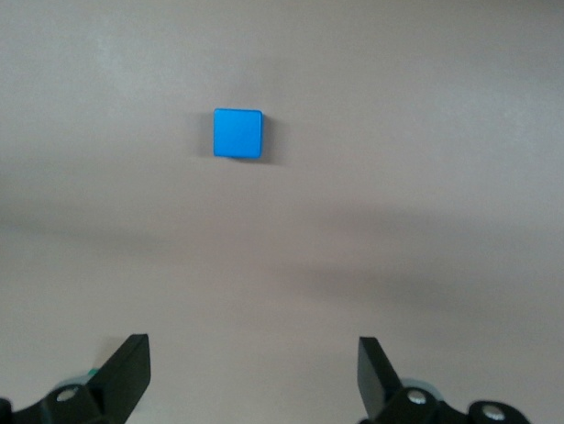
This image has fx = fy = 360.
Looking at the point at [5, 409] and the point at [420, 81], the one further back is the point at [420, 81].
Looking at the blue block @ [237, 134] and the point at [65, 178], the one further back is the point at [65, 178].
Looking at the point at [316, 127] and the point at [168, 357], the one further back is the point at [168, 357].
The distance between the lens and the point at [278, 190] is 440 mm.
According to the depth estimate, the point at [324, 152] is 430 mm from the camera.
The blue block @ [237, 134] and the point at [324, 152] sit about 112 mm from each other.
